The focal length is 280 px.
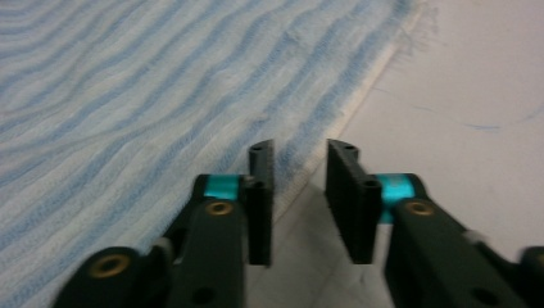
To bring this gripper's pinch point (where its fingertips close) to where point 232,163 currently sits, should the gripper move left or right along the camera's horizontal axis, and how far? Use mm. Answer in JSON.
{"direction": "left", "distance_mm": 24}

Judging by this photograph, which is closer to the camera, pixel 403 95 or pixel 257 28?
pixel 403 95

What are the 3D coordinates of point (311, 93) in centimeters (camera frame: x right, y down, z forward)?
(1.9, -2.9, 13.2)

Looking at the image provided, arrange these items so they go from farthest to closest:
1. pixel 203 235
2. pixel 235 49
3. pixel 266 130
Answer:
pixel 235 49 > pixel 266 130 > pixel 203 235

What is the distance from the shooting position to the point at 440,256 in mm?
52

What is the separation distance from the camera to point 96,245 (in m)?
0.107

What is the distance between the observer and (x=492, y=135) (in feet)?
0.376

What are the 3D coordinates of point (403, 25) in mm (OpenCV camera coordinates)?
(71, -69, 148)

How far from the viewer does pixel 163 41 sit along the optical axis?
0.158 meters

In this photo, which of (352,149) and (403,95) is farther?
(403,95)

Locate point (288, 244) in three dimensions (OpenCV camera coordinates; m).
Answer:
(0.006, 0.033, 0.101)

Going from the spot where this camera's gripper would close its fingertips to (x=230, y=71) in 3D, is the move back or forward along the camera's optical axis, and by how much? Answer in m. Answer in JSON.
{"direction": "forward", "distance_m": 0.030}

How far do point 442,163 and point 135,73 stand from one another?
15.2 centimetres

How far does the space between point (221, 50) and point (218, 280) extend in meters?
0.129

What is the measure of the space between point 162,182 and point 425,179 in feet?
0.348

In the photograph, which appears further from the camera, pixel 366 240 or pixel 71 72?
pixel 71 72

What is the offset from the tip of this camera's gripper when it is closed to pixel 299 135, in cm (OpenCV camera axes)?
(0.3, -1.4, 1.0)

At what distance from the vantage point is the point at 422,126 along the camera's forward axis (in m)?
0.119

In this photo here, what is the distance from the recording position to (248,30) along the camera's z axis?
156 millimetres

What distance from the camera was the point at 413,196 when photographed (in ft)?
0.237

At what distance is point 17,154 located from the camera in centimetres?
12.7

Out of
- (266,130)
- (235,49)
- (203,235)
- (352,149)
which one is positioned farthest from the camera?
(235,49)

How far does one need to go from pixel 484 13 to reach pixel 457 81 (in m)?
0.052

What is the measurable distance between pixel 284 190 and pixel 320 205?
15 millimetres

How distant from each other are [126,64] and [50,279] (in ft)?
0.350

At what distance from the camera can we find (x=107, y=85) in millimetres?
145

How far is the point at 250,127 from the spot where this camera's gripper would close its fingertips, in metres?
0.029
